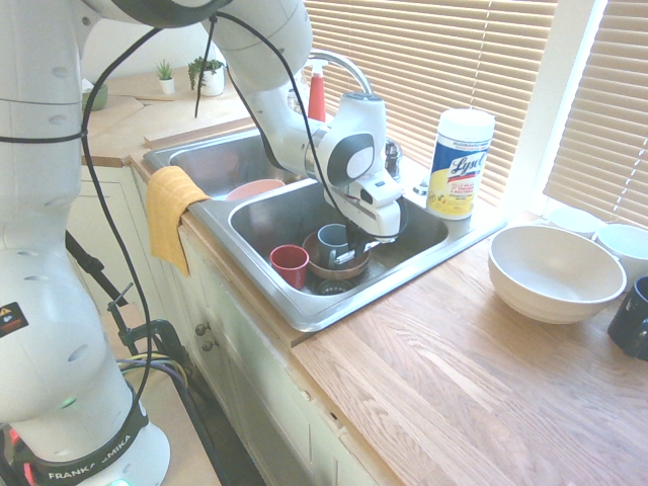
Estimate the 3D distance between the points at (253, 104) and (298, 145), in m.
0.094
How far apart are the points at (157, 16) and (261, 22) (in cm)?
14.0
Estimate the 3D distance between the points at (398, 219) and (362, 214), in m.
0.073
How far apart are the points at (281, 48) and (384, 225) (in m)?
0.373
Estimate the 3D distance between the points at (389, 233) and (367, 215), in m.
0.058
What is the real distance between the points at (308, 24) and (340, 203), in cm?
41.5
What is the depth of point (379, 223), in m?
0.735
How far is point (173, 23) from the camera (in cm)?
29.6
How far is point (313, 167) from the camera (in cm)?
63.0
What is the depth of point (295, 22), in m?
0.423
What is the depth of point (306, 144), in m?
0.630
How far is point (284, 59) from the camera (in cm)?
44.0
